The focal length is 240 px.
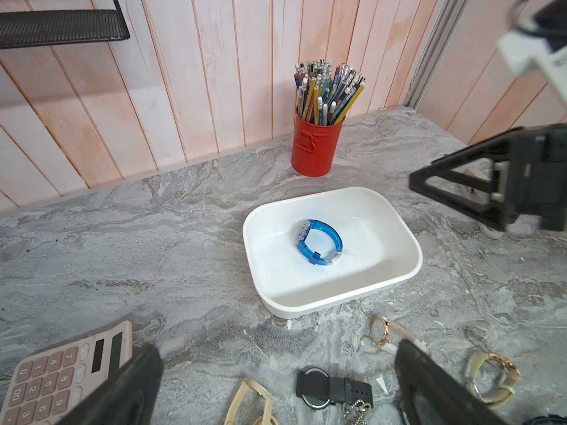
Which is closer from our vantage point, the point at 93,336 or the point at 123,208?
the point at 93,336

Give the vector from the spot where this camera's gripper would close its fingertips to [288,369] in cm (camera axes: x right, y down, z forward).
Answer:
(0.8, 13.3, 20.2)

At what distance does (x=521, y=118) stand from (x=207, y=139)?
724 millimetres

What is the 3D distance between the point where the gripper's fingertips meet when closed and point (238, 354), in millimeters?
247

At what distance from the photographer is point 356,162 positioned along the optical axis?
0.550m

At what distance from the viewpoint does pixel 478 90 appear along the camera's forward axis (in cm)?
62.0

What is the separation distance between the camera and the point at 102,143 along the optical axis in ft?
1.452

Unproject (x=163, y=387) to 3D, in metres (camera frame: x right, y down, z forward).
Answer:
(-0.144, 0.196, 0.276)

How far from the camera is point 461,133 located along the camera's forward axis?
67.7 centimetres

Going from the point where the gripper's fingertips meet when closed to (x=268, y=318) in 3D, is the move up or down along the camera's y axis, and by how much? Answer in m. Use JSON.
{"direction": "down", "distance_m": 0.087}

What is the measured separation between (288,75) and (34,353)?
0.610 m

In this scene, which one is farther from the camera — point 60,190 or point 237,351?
point 60,190

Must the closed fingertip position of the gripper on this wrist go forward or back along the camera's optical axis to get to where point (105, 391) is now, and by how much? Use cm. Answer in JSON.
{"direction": "back", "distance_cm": 2.8}

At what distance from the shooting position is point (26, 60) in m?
0.333

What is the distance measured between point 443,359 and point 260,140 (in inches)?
20.82

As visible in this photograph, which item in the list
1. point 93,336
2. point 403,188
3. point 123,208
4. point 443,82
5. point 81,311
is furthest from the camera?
point 443,82

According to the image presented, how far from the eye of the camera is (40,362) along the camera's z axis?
268 mm

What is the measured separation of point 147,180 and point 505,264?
670mm

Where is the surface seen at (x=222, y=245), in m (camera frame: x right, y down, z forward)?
(-0.104, 0.052, 0.399)

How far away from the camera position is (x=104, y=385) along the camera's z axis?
0.069 metres

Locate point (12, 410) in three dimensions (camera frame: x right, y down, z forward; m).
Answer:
(-0.281, 0.192, 0.234)

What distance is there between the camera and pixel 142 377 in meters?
0.078

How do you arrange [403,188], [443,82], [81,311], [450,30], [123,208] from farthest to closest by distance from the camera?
[443,82] > [450,30] > [403,188] > [123,208] > [81,311]

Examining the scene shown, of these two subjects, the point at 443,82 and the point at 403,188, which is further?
the point at 443,82

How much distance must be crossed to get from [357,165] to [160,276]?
441mm

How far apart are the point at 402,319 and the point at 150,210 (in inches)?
17.67

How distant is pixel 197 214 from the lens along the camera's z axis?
43.4 cm
